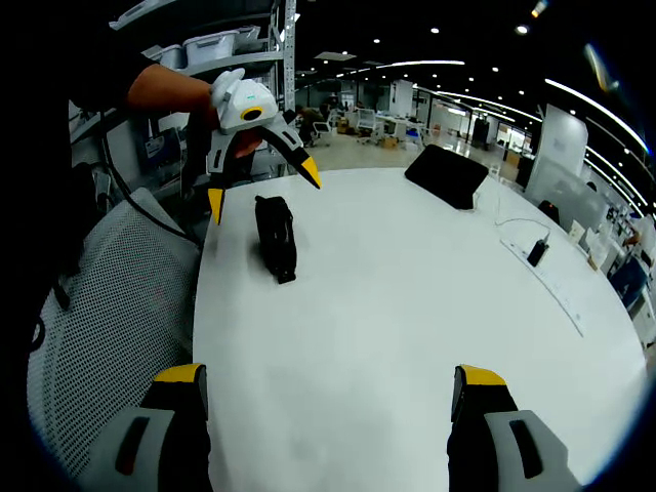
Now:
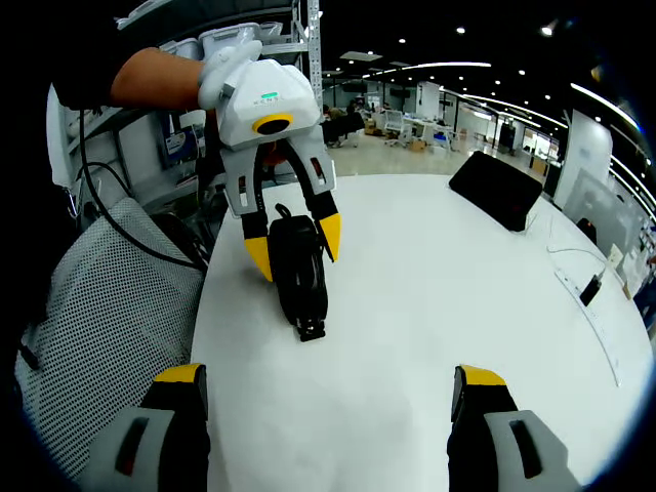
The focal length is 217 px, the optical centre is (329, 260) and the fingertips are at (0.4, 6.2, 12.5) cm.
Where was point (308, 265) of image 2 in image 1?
[282, 227]
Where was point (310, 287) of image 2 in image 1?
[283, 241]
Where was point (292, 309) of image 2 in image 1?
[273, 260]
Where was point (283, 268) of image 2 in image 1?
[266, 227]
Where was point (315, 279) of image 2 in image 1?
[287, 236]
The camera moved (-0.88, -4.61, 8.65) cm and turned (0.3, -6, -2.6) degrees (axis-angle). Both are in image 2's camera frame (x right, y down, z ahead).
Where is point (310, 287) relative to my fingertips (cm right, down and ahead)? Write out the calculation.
In image 1: (283, 241)
Lens distortion: small
Corrected for the turn = (283, 241) rotated by (-0.3, 6, 2.6) degrees = (307, 241)
Disparity in y = 241 − 287 = -46 px
Pixels from centre = 241 − 260 = -19 px
Depth = (focal length × move down − pixels from centre × move ahead) ÷ disparity = (217 × (-4.61) − (-19) × 8.65) ÷ (-46) = (-1000.37 − (-164.35)) ÷ (-46) = -836.02 ÷ (-46) = 18.2 cm
Right of the camera = (x − centre x) × depth ÷ focal length = (310 − 329) × 18.2 ÷ 217 = -1.6 cm
Down from the camera = (y − centre y) × depth ÷ focal length = (287 − 260) × 18.2 ÷ 217 = 2.3 cm
From the fingertips = (right, down, depth) − fingertips = (-1.6, 2.3, 18.2) − (0.4, 6.2, 12.5) = (-2.0, -3.9, 5.7) cm
Would closing now pinch that exact spot? no
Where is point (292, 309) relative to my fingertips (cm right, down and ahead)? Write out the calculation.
In image 1: (273, 260)
Lens distortion: small
Corrected for the turn = (273, 260) rotated by (-0.3, 6, 2.6) degrees = (297, 259)
Disparity in y = 259 − 309 = -50 px
Pixels from centre = 259 − 260 = -1 px
Depth = (focal length × move down − pixels from centre × move ahead) ÷ disparity = (217 × (-4.61) − (-1) × 8.65) ÷ (-50) = (-1000.37 − (-8.65)) ÷ (-50) = -991.72 ÷ (-50) = 19.8 cm
Right of the camera ≈ -3.5 cm
Down from the camera ≈ 4.6 cm
From the fingertips = (right, down, depth) − fingertips = (-3.5, 4.6, 19.8) − (0.4, 6.2, 12.5) = (-3.9, -1.6, 7.3) cm
Would closing now pinch that exact spot? no
